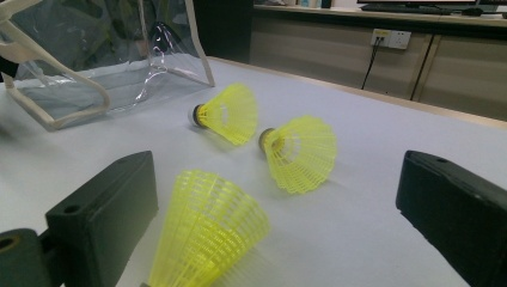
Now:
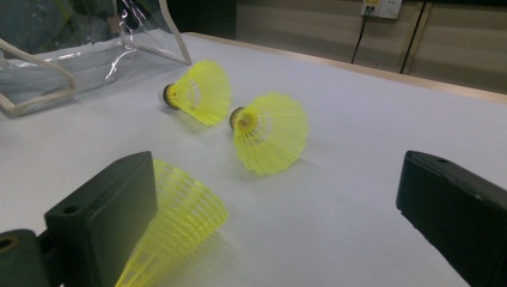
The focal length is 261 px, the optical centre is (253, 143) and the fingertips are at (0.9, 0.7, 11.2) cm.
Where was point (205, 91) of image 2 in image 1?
[233, 112]
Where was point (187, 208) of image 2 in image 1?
[237, 220]
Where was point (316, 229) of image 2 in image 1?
[349, 248]
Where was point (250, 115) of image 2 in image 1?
[280, 136]
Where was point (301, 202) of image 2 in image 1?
[333, 222]
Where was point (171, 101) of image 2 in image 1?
[201, 120]
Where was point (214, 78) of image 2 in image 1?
[243, 100]
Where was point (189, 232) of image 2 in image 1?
[236, 244]
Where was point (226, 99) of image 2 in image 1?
[253, 121]
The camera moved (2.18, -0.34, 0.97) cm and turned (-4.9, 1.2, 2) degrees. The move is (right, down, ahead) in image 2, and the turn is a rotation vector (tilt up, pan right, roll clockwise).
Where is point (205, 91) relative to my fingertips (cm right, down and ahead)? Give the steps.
Same point in image 1: (233, 112)
Lens distortion: small
Corrected for the turn = (233, 112) rotated by (4.9, -1.2, -2) degrees = (226, 90)
Disparity in x = 226 - 205 = 21 px
Pixels from centre = 226 - 253 = -27 px
Depth = (focal length · move right - pixels from centre · move ahead) / disparity = (261 · 2.18 - (-27) · 0.97) / 21 = (568.98 - (-26.19)) / 21 = 595.17 / 21 = 28.3 cm
Right of the camera = (x - centre x) · depth / focal length = (205 - 253) · 28.3 / 261 = -5.2 cm
Down from the camera = (y - centre y) · depth / focal length = (91 - 143) · 28.3 / 261 = -5.6 cm
Offset = (right, down, depth) - fingertips = (-5.2, -5.6, 28.3) - (0.9, 0.7, 11.2) = (-6.1, -6.3, 17.1) cm
Would closing now pinch that exact spot? no
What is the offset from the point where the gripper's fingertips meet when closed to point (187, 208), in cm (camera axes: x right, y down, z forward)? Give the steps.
Same point in image 1: (237, 220)
Lens distortion: small
Corrected for the turn = (237, 220) rotated by (4.9, -1.2, -2) degrees = (234, 197)
Disparity in x = 234 - 187 = 47 px
Pixels from centre = 234 - 253 = -19 px
Depth = (focal length · move right - pixels from centre · move ahead) / disparity = (261 · 2.18 - (-19) · 0.97) / 47 = (568.98 - (-18.43)) / 47 = 587.41 / 47 = 12.5 cm
Right of the camera = (x - centre x) · depth / focal length = (187 - 253) · 12.5 / 261 = -3.2 cm
Down from the camera = (y - centre y) · depth / focal length = (208 - 143) · 12.5 / 261 = 3.1 cm
Offset = (right, down, depth) - fingertips = (-3.2, 3.1, 12.5) - (0.9, 0.7, 11.2) = (-4.1, 2.4, 1.3) cm
Would closing now pinch that exact spot? no
